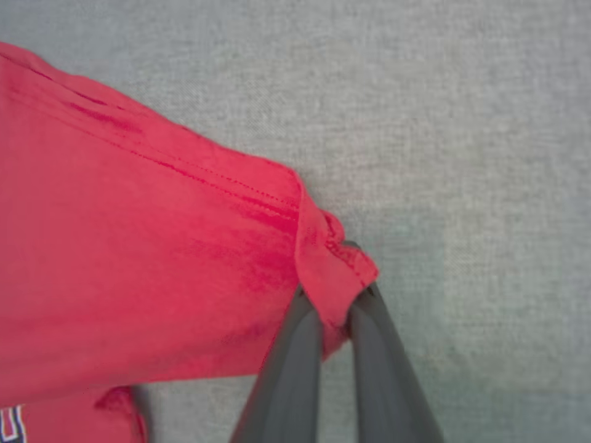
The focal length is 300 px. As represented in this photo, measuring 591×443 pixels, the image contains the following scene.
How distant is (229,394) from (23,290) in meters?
0.11

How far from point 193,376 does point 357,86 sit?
0.432 ft

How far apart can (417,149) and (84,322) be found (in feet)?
0.51

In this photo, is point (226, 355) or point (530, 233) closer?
point (530, 233)

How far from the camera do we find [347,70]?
0.12 m

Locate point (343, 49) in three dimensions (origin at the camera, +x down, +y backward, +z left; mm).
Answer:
(-68, -116, -19)

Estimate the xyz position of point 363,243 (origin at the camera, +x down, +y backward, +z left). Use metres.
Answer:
(0.008, -0.108, -0.025)

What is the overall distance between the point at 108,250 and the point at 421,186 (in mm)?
132

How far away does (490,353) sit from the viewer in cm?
9.6

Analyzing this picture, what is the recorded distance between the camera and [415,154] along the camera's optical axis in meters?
0.10

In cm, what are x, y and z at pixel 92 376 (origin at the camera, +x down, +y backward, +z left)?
(6.5, -13.2, 8.5)

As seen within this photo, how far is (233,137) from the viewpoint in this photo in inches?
4.94

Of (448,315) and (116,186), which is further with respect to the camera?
(116,186)

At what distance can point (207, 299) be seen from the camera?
4.81 inches

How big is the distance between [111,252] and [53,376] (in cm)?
6.0

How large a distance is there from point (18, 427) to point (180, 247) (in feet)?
0.41

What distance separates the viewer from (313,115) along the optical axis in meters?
0.12

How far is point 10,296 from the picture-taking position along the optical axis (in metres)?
0.15

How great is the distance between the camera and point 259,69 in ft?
0.41

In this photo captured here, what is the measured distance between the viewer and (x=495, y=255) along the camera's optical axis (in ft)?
0.32

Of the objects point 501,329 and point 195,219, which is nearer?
point 501,329
